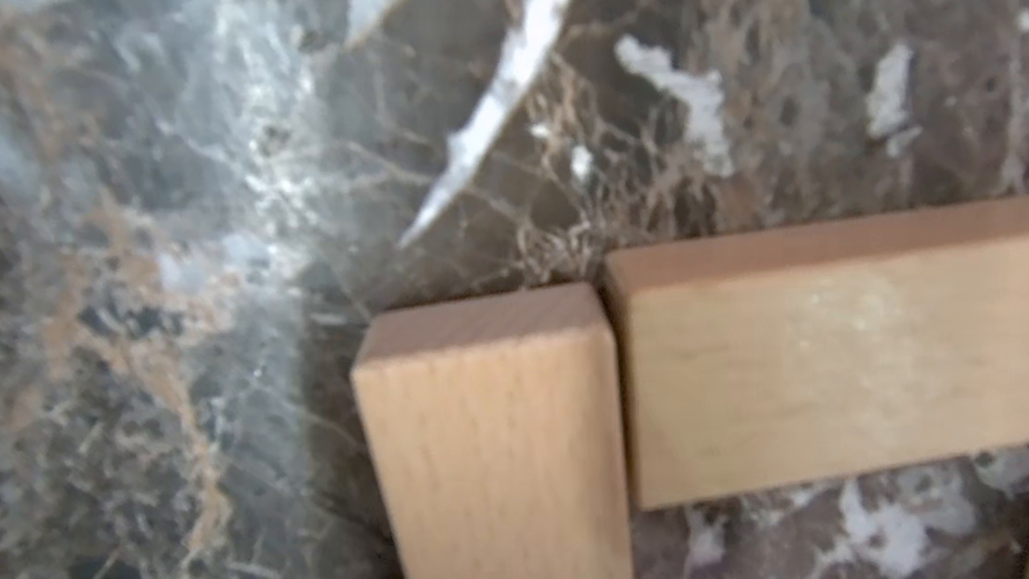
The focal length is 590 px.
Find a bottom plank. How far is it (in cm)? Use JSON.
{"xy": [510, 469], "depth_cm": 7.2}
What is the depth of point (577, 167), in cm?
7.5
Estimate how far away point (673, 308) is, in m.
0.068
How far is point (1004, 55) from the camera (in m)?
0.077
